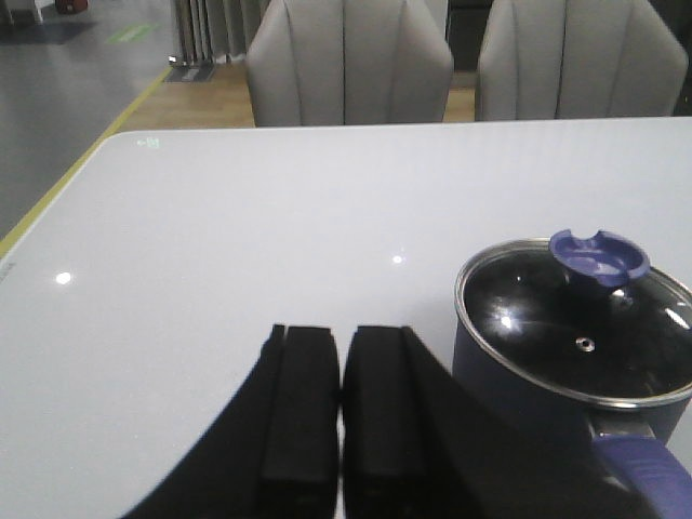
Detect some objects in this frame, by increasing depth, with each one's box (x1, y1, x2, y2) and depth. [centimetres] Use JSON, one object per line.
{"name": "blue cooking pot", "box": [453, 230, 692, 519], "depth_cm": 32.7}
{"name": "gray upholstered chair", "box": [247, 0, 453, 127], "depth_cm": 124.9}
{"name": "gray upholstered chair", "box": [476, 0, 688, 120], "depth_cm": 125.9}

